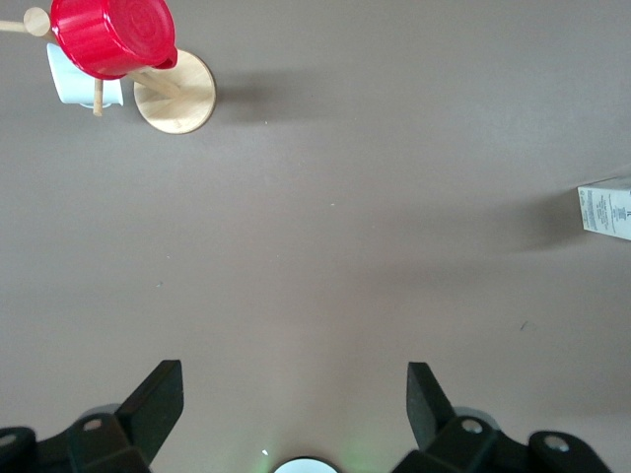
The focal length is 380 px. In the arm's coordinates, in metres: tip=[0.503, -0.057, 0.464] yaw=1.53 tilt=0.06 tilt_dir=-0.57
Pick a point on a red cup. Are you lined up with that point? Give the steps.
Red cup: at (112, 38)
Spot straight below the gripper: (321, 238)
Gap right in the picture: about -0.159 m
Gap up in the picture: about 0.206 m
Picture right, in the arm's axes = (cos(yaw), sin(yaw)) = (cos(1.53), sin(1.53)) = (0.041, 0.999)
Picture up, in the arm's axes = (-sin(yaw), cos(yaw)) = (-0.999, 0.041)
Move = gap right * picture right + gap up * picture up = -0.159 * (0.041, 0.999) + 0.206 * (-0.999, 0.041) = (-0.212, -0.150) m
New position = tip + move = (0.503, -0.057) + (-0.212, -0.150) = (0.291, -0.207) m
Length of the move = sqrt((-0.212)^2 + (-0.150)^2) = 0.260 m
Lined up (within 0.02 m)? 0.260 >= 0.02, so no
